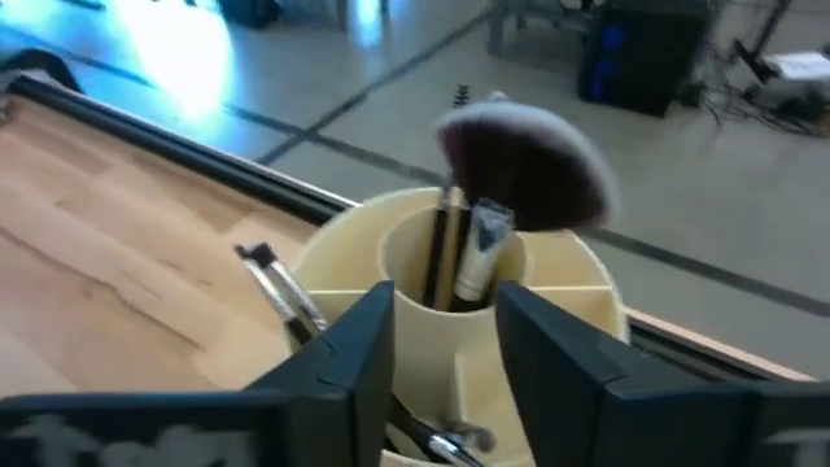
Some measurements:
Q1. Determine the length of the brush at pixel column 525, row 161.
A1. 74 millimeters

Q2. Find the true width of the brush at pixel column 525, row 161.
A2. 37 millimeters

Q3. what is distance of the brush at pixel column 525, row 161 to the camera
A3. 150 millimeters

